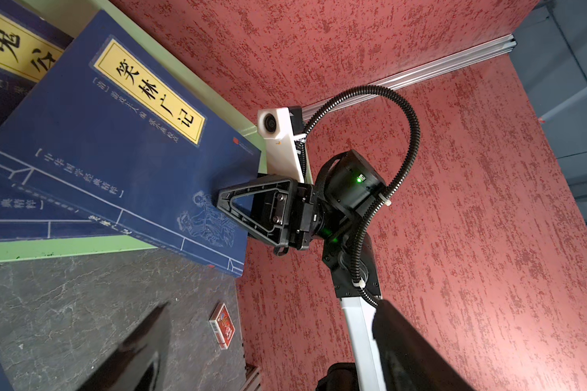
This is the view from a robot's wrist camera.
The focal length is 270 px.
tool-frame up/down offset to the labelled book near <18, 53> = up: 7cm
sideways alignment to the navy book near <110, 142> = left: 11cm
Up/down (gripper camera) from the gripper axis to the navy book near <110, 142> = up
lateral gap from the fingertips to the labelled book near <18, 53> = left: 16cm
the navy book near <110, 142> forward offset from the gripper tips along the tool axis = 11cm
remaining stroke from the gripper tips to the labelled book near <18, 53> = 12cm
